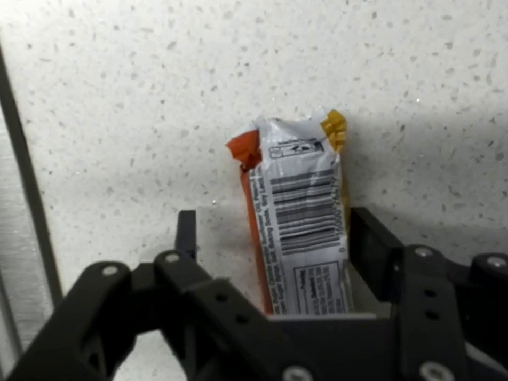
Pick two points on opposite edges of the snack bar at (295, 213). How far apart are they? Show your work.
Real size ≈ 3.8 cm
Edges: (248, 215), (347, 211)
Size in the image = √((347 − 248)² + (215 − 211)²) = 99 px
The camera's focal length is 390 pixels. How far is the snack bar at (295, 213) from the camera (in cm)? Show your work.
Distance from the camera = focal length × real size ÷ size in the image = 390 × 3.8 ÷ 99 = 15.0 cm
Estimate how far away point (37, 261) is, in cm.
20.0
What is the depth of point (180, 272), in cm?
11.4
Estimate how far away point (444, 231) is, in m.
0.17
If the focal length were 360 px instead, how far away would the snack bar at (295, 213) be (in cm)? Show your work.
Distance from the camera = focal length × real size ÷ size in the image = 360 × 3.8 ÷ 99 = 13.8 cm
